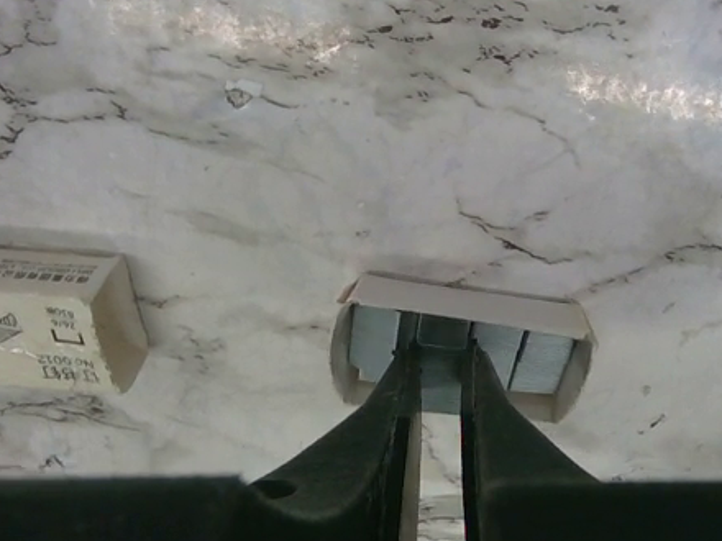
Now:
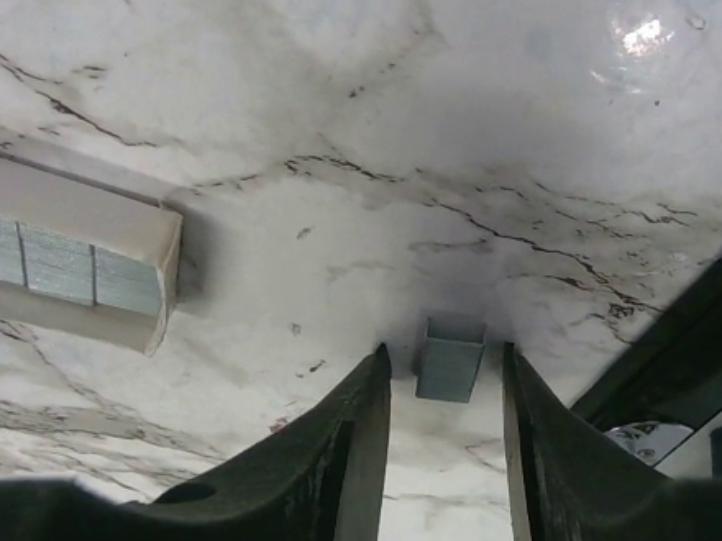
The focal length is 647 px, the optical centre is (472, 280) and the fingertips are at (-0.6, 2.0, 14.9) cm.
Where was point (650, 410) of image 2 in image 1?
out of view
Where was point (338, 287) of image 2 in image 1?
[688, 347]
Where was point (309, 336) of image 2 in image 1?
[656, 395]
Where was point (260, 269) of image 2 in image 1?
[628, 343]
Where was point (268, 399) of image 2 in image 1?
[610, 458]
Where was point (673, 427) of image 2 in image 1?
out of view
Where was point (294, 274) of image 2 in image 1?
[655, 342]
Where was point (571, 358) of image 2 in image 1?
out of view
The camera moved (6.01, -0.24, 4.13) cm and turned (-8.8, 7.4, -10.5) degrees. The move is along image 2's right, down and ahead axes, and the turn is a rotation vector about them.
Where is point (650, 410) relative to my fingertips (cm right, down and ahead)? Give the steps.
Same point in image 1: out of view, so can't triangulate
Depth ≈ 14.7 cm
Right of the camera = (x - centre x) · depth / focal length = (650 - 472) · 14.7 / 647 = 4.0 cm
Down from the camera = (y - centre y) · depth / focal length = (410 - 280) · 14.7 / 647 = 3.0 cm
Offset = (right, down, depth) - fingertips = (4.0, 3.0, 14.7) - (-0.6, 2.0, 14.9) = (4.6, 1.0, -0.2) cm
If I closed now, would that point be between the fingertips? maybe
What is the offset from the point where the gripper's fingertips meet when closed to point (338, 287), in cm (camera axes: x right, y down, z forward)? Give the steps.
Same point in image 1: (688, 347)
Lens distortion: small
Corrected for the turn = (688, 347) rotated by (8.8, -7.4, 10.5) degrees = (591, 276)
Disparity in x = 591 - 338 = 253 px
Pixels from centre = 591 - 472 = 119 px
Depth = (focal length · move right - pixels from centre · move ahead) / disparity = (647 · 6.01 - 119 · 4.13) / 253 = (3888.47 - 491.47) / 253 = 3397 / 253 = 13.4 cm
Right of the camera = (x - centre x) · depth / focal length = (338 - 472) · 13.4 / 647 = -2.8 cm
Down from the camera = (y - centre y) · depth / focal length = (287 - 280) · 13.4 / 647 = 0.1 cm
Offset = (right, down, depth) - fingertips = (-2.8, 0.1, 13.4) - (-0.6, 2.0, 14.9) = (-2.2, -1.9, -1.5) cm
If I closed now, would that point be between the fingertips? no
